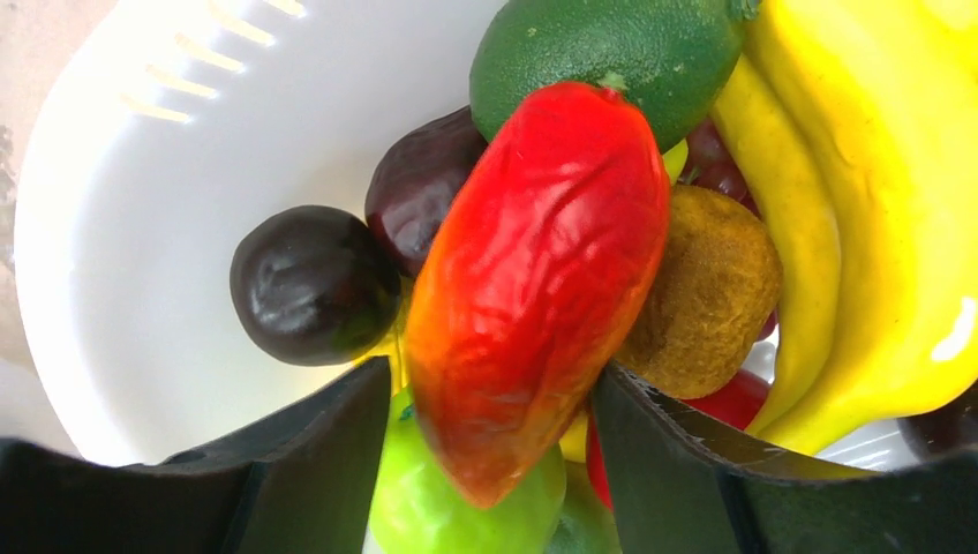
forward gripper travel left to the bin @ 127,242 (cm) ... 3.3
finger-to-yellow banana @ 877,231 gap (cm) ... 10.8
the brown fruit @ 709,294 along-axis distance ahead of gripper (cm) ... 1.3
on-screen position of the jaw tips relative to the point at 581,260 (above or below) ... below
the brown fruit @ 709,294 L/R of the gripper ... right
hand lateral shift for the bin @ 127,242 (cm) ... left 11.3
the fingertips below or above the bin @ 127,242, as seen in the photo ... below
